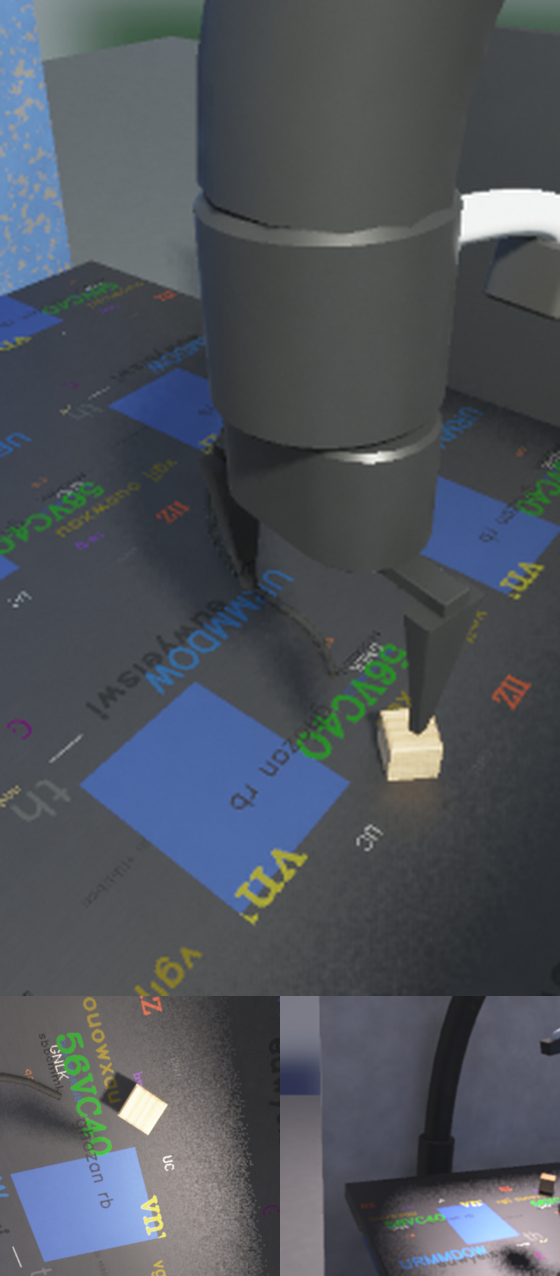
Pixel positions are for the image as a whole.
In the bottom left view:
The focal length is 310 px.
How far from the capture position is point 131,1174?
0.259 meters

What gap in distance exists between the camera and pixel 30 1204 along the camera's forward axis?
0.884 ft

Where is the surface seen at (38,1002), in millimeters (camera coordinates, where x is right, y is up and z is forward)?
(-72, 94, 241)

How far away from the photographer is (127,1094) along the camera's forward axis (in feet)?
0.814

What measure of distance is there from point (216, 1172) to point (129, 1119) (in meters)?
0.089

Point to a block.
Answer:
[142, 1108]

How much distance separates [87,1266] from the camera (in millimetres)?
277

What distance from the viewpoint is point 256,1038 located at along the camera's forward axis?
23.4cm

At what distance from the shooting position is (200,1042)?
9.36 inches

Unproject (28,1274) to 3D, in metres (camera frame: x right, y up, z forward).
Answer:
(-0.103, -0.129, 0.282)

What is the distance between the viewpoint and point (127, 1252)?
10.71 inches

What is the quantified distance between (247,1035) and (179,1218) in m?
0.159

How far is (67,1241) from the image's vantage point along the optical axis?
274mm
